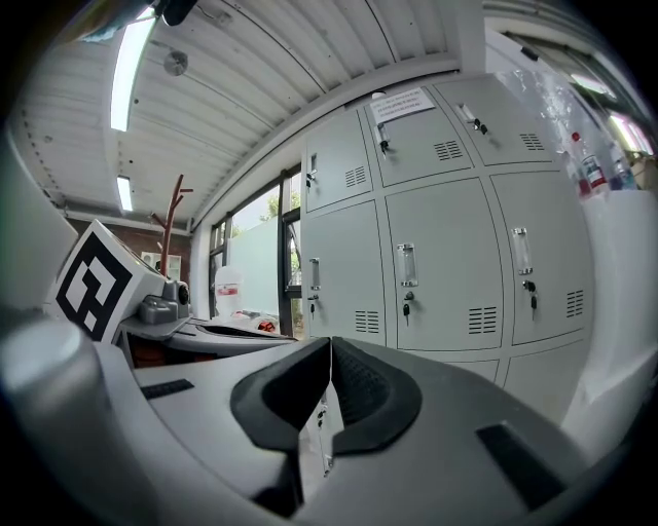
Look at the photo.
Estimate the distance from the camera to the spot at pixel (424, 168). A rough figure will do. Estimated at 352 mm.
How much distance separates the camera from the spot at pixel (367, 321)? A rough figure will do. Looks like 407 mm.
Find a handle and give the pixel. (406, 264)
